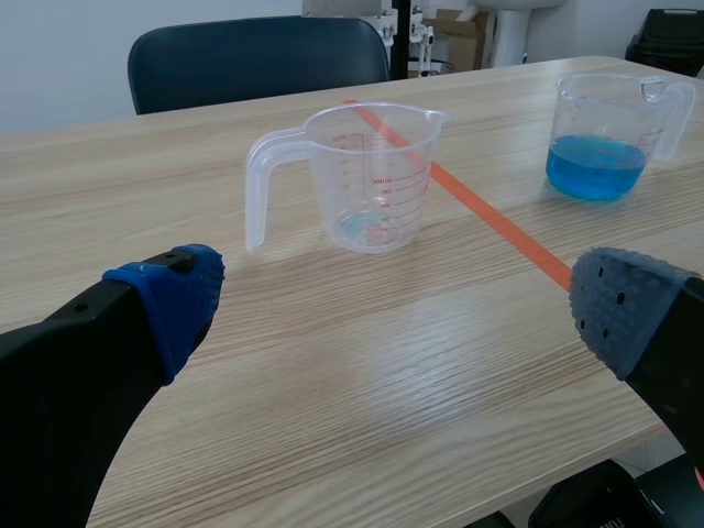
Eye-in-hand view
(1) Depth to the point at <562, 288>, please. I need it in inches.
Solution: roughly 11.4 inches
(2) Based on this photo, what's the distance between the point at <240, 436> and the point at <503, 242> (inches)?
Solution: roughly 9.2 inches
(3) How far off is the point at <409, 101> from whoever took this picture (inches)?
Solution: roughly 23.9 inches
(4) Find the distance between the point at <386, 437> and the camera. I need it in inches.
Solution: roughly 8.2 inches
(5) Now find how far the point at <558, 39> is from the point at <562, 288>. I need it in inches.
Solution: roughly 102.1 inches
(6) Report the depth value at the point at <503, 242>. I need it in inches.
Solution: roughly 13.1 inches
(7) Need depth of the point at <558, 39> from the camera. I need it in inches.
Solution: roughly 91.7 inches
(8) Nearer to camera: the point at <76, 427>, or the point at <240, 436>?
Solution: the point at <76, 427>
